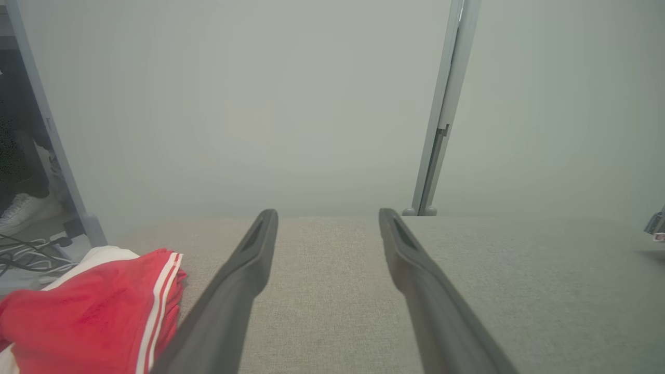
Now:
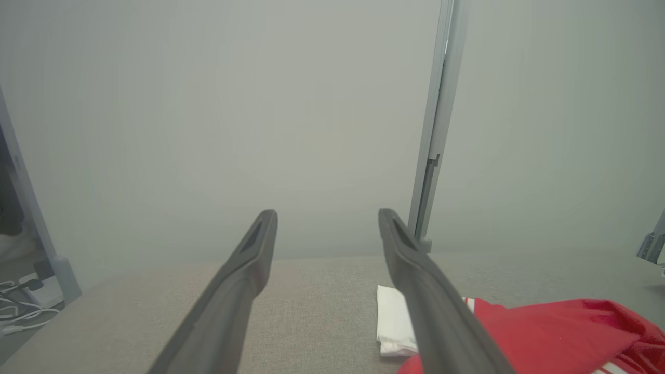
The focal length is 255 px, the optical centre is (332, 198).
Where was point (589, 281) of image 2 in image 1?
[581, 244]
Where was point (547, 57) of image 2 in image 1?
[564, 28]
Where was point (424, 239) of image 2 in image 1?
[429, 208]
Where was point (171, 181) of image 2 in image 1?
[190, 143]
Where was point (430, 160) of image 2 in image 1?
[439, 129]
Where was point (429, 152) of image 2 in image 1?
[439, 123]
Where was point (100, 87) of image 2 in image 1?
[124, 51]
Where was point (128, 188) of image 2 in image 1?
[151, 150]
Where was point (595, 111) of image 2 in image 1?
[609, 86]
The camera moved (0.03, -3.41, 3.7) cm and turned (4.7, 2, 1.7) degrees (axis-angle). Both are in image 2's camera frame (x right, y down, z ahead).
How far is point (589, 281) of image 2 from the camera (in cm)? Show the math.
In image 1: (581, 244)
Lens distortion: too large to triangulate
Depth by eye ~ 40.3 cm
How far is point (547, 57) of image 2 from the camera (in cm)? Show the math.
In image 1: (564, 28)
Lens distortion: too large to triangulate
Depth by eye ~ 64.3 cm
